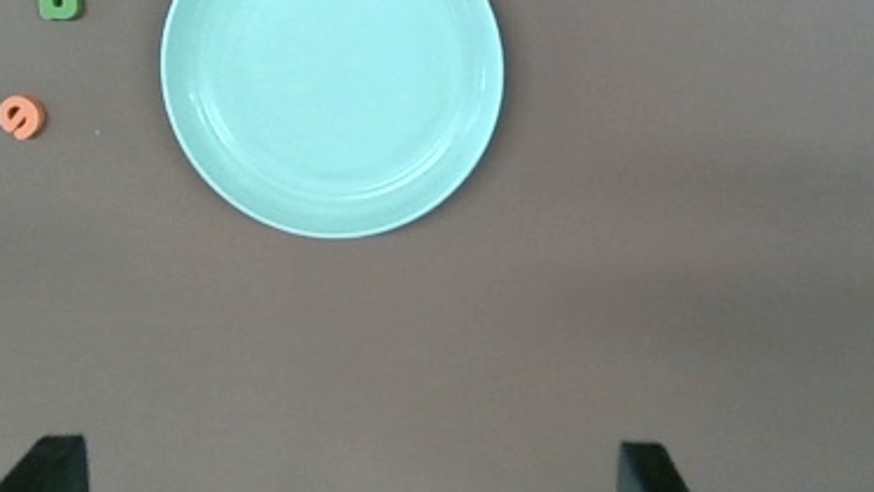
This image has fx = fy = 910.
gap between jaw tips and the blue plate at (329, 47)? Measure in millimeters. Tell me briefly.
My estimate: 394 millimeters.
